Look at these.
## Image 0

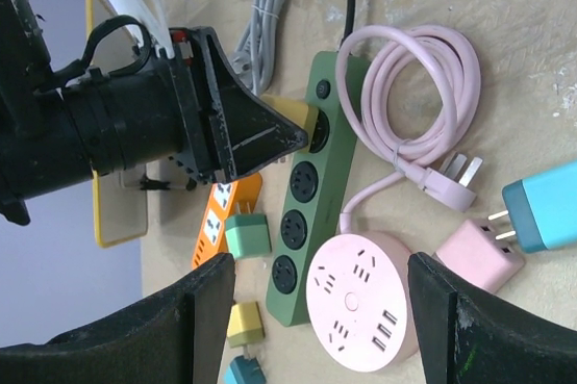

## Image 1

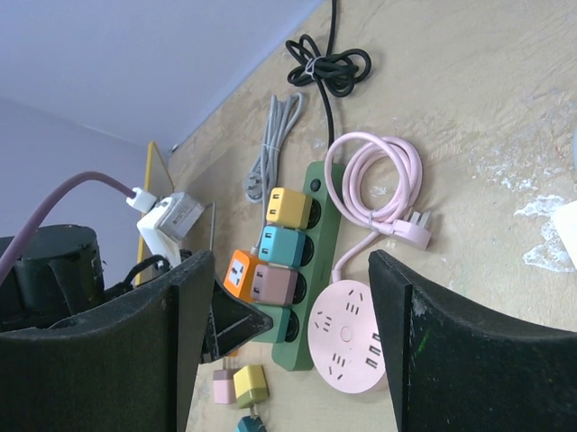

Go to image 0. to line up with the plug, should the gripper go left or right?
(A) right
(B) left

(A)

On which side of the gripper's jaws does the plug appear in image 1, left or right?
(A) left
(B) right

(B)

